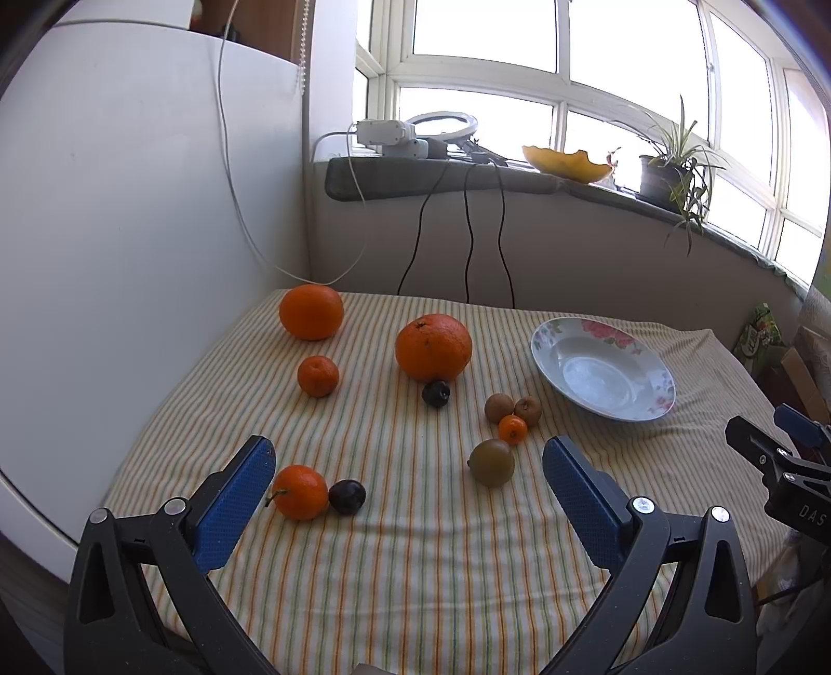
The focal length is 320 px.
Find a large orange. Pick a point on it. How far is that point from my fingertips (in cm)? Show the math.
Where the fingertips would meet: at (409, 427), depth ≈ 13.1 cm
Large orange: at (434, 348), depth ≈ 27.8 cm
Ahead = object depth − fingertip depth = 27.8 − 13.1 = 14.7 cm
Right of the fingertips ≈ 2.2 cm
Down from the fingertips ≈ -3.2 cm
Straight-line distance = √(ahead² + right² + down²) = √(14.7² + 2.2² + (-3.2)²) = 15.2 cm
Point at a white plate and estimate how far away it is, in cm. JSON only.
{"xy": [595, 364], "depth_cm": 32.2}
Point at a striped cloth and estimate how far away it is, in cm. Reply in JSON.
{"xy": [448, 575], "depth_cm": 15.6}
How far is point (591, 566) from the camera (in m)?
0.150
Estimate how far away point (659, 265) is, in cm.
51.9
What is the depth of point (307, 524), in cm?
18.1
